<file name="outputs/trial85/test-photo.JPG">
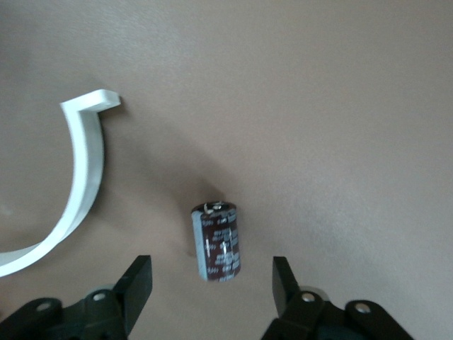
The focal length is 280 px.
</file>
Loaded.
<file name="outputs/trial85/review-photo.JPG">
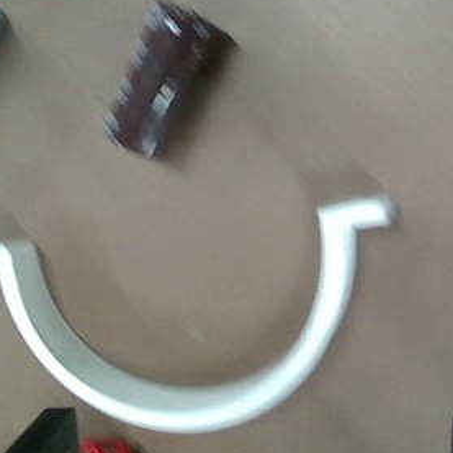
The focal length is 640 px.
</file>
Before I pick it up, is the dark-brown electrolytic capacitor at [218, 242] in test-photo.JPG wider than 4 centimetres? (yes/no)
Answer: No
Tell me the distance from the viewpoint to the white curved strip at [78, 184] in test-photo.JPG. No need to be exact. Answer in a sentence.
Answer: The distance between the lens and the white curved strip at [78, 184] in test-photo.JPG is 16 centimetres.
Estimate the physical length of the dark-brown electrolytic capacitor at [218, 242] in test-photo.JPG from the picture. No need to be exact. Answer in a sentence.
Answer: The physical length of the dark-brown electrolytic capacitor at [218, 242] in test-photo.JPG comes to roughly 5 centimetres.
